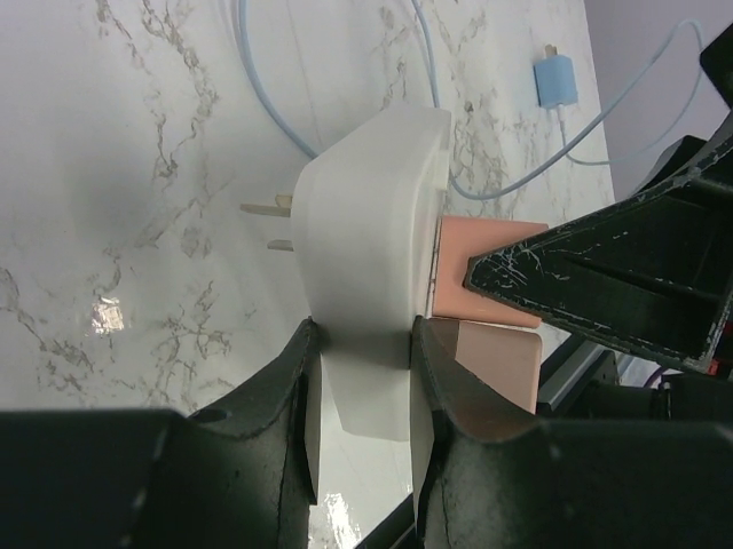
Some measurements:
the depth at the point at (131, 55)?
A: 16.6 cm
B: 8.4 cm
C: 2.1 cm
D: 4.2 cm
A
For this image, is the white socket at pixel (372, 217) less than 8 cm away from the camera?
A: No
B: Yes
A
Looking at this photo, what's the depth of the point at (717, 410)?
A: 36.1 cm
B: 53.8 cm
A
